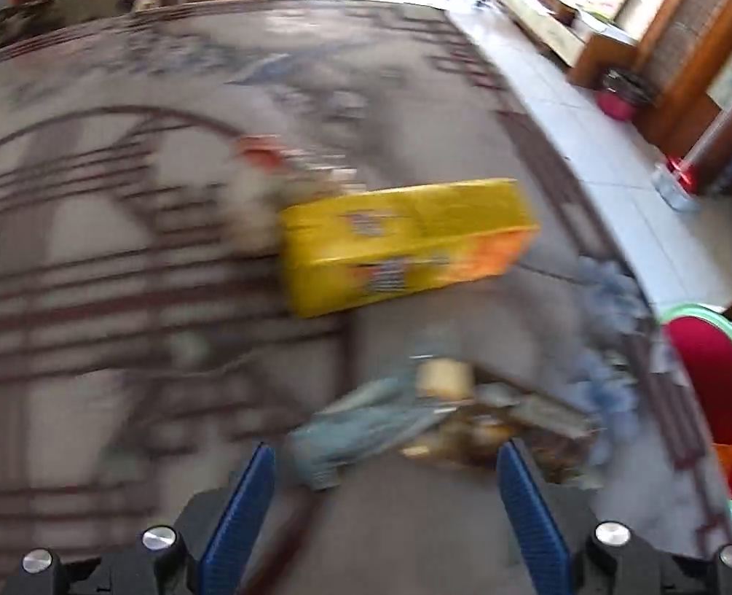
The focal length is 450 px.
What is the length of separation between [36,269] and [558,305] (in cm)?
35.2

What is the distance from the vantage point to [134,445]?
195 mm

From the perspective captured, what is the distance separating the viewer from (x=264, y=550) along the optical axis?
181 mm

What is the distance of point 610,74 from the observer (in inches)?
77.11

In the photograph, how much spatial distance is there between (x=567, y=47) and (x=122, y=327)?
9.054ft

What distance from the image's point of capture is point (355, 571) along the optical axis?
18.2 cm

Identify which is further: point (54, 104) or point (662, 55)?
point (662, 55)

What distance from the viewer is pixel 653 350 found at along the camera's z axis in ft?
0.925

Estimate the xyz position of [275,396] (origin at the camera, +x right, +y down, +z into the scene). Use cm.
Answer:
(-4.7, 5.0, 22.3)

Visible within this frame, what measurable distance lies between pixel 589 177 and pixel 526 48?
4.130ft

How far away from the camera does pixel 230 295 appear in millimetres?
250

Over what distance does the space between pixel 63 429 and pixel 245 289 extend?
13.3 centimetres

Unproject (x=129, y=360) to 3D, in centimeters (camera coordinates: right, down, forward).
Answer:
(-12.9, 3.2, 21.9)

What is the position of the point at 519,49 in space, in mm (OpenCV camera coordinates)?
(915, -1549, 2347)

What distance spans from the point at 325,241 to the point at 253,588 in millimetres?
166

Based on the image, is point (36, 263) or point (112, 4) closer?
point (36, 263)

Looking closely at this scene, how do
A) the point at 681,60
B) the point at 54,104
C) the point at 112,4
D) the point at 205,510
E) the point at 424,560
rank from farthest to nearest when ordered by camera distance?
the point at 681,60 > the point at 112,4 > the point at 54,104 > the point at 424,560 > the point at 205,510

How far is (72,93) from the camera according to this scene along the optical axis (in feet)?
1.108

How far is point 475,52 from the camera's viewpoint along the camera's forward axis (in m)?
0.481

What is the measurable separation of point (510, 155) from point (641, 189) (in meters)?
1.832

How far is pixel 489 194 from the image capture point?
24.0 cm

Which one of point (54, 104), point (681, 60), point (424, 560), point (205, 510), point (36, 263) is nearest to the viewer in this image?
point (205, 510)

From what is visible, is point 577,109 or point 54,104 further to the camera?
point 577,109
